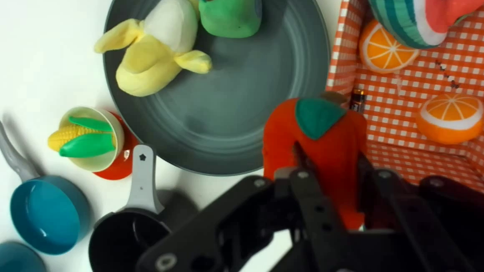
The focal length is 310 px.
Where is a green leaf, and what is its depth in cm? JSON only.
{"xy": [92, 145], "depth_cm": 35.6}
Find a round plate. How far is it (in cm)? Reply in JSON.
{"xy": [201, 120], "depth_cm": 37.6}
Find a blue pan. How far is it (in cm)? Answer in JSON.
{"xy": [51, 212], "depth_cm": 46.3}
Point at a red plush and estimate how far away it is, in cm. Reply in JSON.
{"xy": [332, 151], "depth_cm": 14.8}
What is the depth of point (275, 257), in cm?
40.7
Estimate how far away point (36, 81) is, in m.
0.415
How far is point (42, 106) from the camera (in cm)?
42.2
